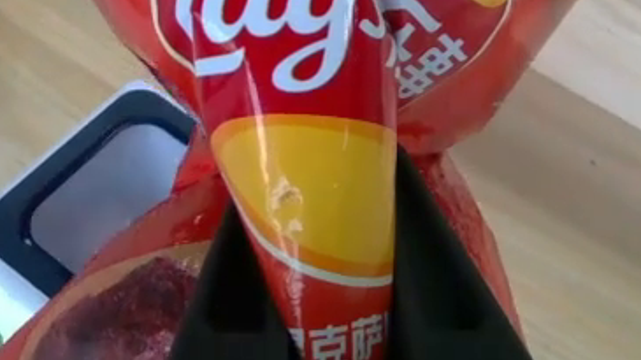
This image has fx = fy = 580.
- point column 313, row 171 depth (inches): 2.7
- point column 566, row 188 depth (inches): 16.7
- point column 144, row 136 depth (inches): 9.1
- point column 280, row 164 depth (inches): 2.7
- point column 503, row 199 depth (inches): 15.5
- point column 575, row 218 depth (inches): 16.1
